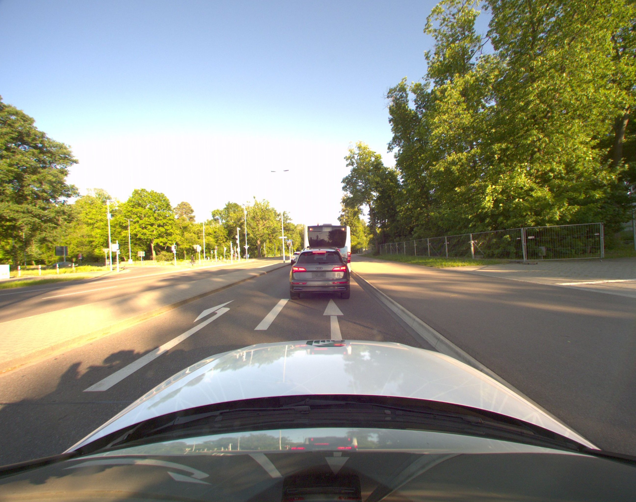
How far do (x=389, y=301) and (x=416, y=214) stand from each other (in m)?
24.5

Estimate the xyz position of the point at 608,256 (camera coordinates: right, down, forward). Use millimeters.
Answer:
(17432, 381, 14490)

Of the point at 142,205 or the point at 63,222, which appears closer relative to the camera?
the point at 63,222

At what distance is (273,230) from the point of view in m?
69.9

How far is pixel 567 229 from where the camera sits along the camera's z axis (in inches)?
555

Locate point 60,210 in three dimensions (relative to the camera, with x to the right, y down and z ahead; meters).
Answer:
(-29.14, -4.28, 26.43)

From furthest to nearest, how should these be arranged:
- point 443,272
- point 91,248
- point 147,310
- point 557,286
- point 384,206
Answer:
1. point 91,248
2. point 384,206
3. point 443,272
4. point 557,286
5. point 147,310

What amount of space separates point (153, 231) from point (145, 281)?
64.8 m

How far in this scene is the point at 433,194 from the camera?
884 inches

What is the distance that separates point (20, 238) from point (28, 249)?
5.06 m

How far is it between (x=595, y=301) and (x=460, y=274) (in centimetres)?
546

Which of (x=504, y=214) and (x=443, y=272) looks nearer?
(x=443, y=272)

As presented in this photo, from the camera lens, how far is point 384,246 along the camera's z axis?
4543cm

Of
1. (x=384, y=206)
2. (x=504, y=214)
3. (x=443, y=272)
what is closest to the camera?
(x=443, y=272)

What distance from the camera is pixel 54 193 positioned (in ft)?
89.2

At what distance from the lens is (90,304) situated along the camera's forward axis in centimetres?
675

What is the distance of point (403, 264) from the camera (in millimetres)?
18403

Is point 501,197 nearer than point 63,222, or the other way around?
point 501,197

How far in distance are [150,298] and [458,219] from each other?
20.0m

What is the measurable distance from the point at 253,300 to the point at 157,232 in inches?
2934

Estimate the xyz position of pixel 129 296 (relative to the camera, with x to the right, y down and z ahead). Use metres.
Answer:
(-6.38, 1.53, 7.85)

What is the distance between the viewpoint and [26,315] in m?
6.06

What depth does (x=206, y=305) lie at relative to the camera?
6.93 meters
